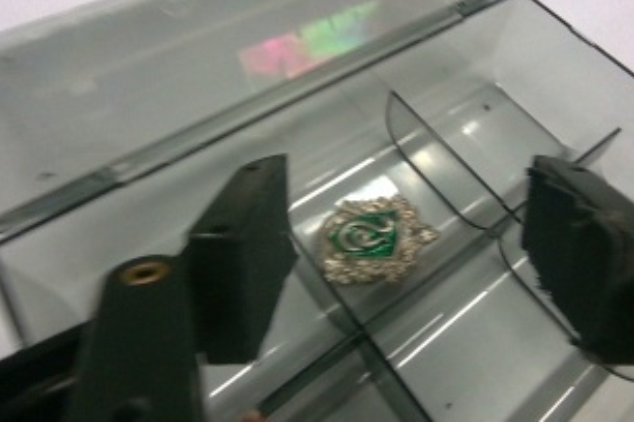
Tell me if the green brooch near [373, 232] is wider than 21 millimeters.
Yes
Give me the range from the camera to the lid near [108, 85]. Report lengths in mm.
181 millimeters
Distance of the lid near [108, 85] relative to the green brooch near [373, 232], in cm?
12.5 centimeters
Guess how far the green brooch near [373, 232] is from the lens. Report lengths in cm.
14.6 centimeters
